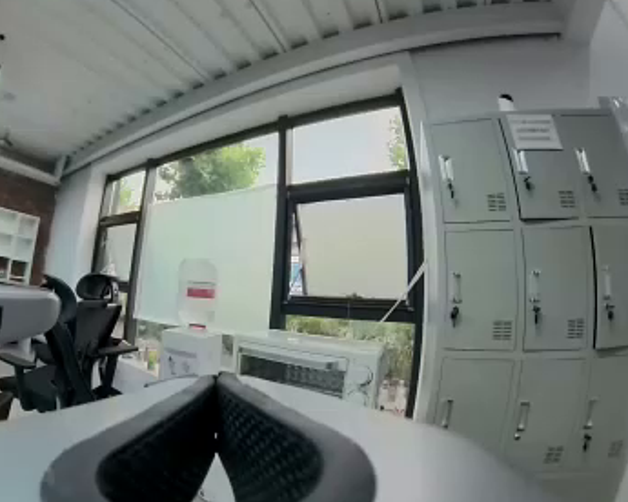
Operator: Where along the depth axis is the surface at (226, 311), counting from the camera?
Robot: approximately 2.13m
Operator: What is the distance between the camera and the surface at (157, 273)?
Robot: approximately 2.38m
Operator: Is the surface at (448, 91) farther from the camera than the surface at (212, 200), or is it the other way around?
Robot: the surface at (212, 200)
